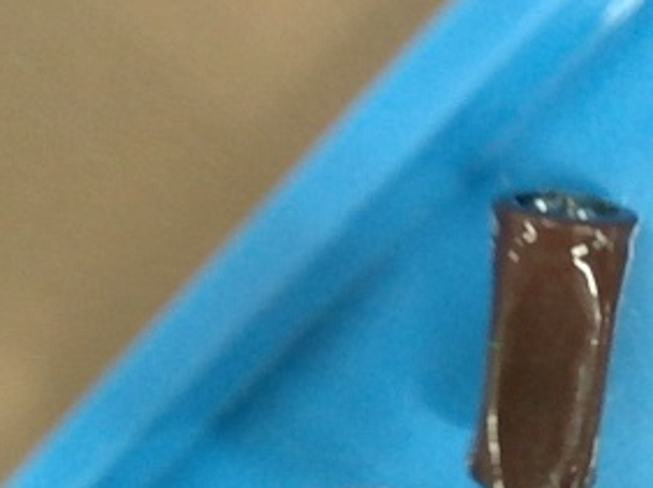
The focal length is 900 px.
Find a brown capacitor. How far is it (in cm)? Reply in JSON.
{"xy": [559, 241], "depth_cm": 17.0}
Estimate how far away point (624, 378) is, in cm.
20.7
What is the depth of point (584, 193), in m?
0.20
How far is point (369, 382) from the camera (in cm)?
21.5
